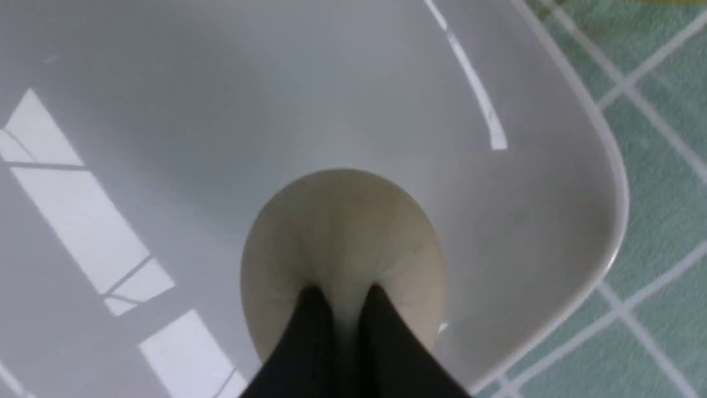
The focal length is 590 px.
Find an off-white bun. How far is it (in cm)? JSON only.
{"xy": [341, 238], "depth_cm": 12.2}
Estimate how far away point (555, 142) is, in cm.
16.2
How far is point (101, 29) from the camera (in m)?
0.215
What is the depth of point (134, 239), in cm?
21.3
